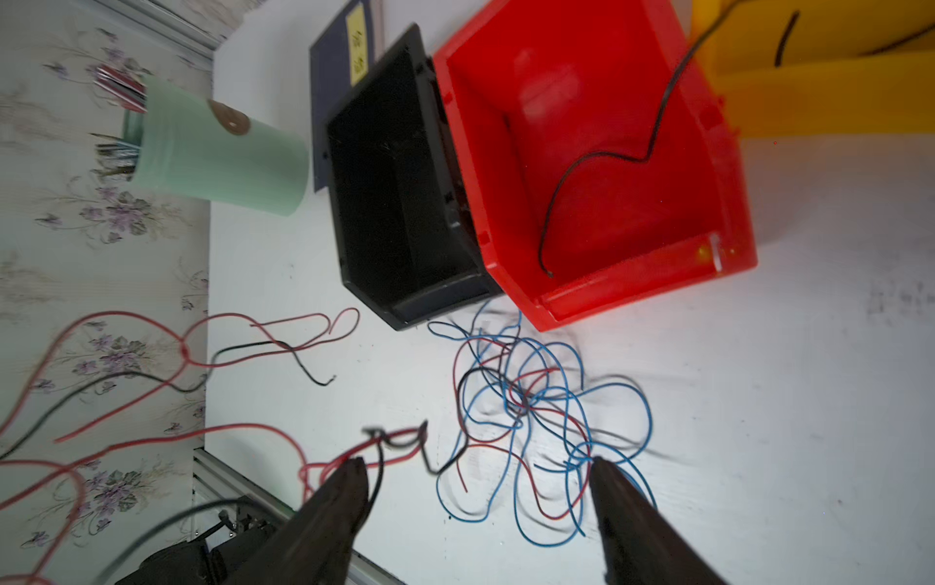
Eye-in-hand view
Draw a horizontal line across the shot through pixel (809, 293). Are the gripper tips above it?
No.
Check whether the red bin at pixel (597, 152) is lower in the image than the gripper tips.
No.
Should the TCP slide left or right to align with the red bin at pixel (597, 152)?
Right, I think.
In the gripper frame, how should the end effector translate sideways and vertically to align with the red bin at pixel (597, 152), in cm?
Shift 8.5 cm to the right and 6.6 cm up.
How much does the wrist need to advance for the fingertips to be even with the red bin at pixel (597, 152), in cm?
I'd say 17.9 cm.
